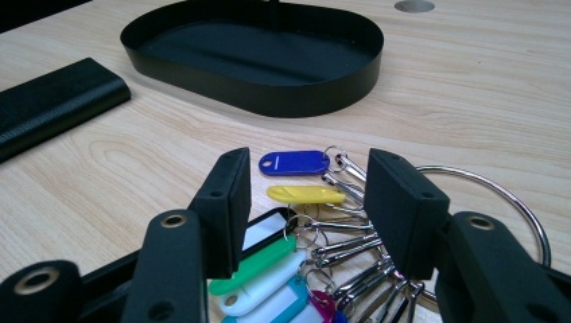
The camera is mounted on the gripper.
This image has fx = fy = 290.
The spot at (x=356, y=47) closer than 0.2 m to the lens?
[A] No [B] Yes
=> [A]
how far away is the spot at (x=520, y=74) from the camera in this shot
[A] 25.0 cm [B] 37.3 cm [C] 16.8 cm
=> [A]
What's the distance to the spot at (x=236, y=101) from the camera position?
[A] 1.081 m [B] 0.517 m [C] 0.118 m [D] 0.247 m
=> [D]
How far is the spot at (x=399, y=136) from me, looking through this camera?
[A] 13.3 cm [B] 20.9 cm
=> [B]
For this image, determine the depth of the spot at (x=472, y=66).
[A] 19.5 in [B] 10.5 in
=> [B]
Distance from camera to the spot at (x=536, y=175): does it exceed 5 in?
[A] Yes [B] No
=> [A]
